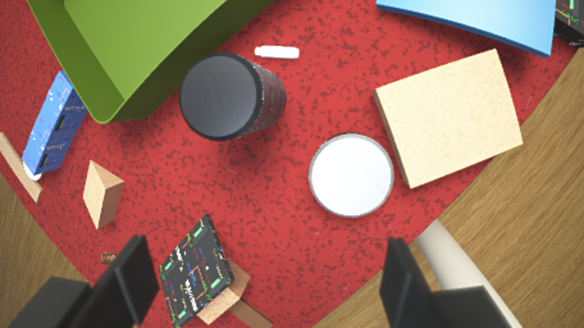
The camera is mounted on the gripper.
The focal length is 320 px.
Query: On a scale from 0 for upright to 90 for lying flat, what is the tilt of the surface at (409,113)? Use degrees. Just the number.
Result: 90
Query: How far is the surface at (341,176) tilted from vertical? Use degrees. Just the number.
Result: 90
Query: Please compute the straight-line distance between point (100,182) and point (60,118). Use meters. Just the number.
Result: 0.099
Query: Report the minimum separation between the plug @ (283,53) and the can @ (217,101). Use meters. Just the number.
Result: 0.013
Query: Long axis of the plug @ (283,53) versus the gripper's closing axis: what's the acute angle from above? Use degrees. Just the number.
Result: 6
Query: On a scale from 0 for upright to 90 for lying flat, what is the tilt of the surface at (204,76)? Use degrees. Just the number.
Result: 90
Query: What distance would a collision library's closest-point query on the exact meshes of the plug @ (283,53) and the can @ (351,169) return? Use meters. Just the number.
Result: 0.090
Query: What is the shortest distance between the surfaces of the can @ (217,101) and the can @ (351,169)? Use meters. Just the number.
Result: 0.051
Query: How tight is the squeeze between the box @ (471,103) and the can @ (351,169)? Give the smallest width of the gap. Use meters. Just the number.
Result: 0.009
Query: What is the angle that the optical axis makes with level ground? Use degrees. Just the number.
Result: 77
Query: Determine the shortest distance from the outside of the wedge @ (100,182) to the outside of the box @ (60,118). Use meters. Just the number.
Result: 0.045
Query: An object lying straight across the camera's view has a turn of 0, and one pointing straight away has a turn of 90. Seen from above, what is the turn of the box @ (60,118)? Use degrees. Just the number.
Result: 46
